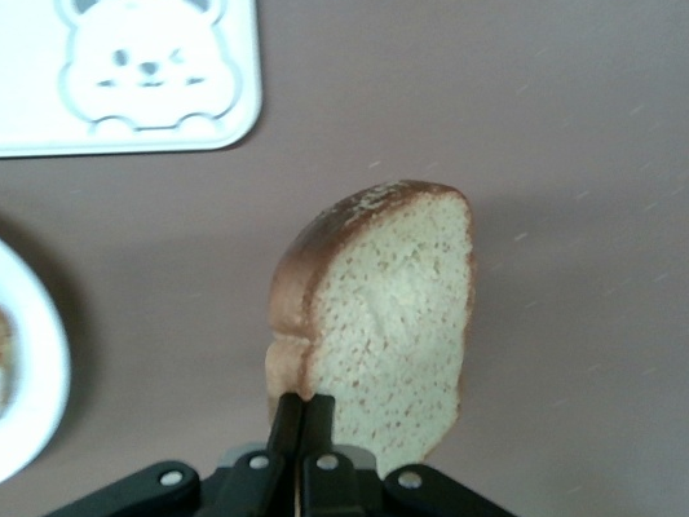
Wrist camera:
1. Looking at this photo, what's the depth of the surface at (438, 511)? A rough figure will do. Say it as you would aloud.
Ten centimetres
2. Along the viewing direction, how far away is the surface at (402, 217)? A rough figure will do. Say it as you would aloud.
Seventeen centimetres
3. How far from the camera would you say the surface at (481, 97) is? A rough figure will do. Say it as you would aloud.
Thirty-five centimetres
4. The surface at (618, 361) and the surface at (347, 96): which is further from the camera?
The surface at (618, 361)
5. The surface at (213, 70) or the surface at (157, 405), which one's closer?
The surface at (213, 70)
6. What's the distance between the surface at (157, 405) and the surface at (618, 361)? A rough figure will do. Say it as you would aloud.
Thirty-seven centimetres
